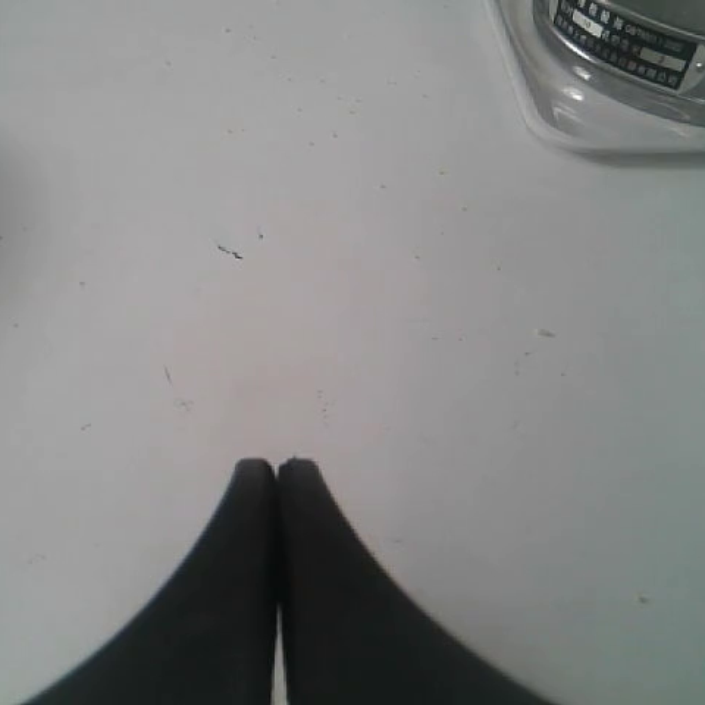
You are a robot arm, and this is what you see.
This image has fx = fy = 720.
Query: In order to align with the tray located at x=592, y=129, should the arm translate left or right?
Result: right
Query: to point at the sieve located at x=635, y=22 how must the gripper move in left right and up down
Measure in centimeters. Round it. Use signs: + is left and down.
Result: (-17, -8)
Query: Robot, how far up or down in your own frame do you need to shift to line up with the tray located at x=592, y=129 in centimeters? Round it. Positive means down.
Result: -3
